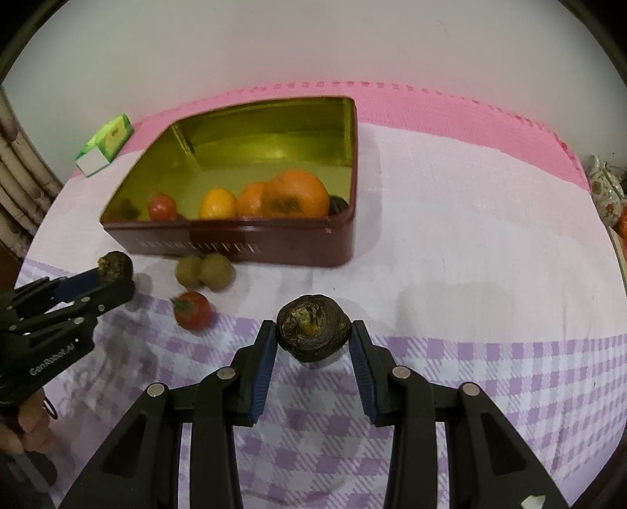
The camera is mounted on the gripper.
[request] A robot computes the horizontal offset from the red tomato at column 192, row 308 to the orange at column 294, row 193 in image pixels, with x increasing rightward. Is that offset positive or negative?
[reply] Positive
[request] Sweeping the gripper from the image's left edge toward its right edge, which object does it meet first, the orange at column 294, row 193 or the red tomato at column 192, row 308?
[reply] The red tomato
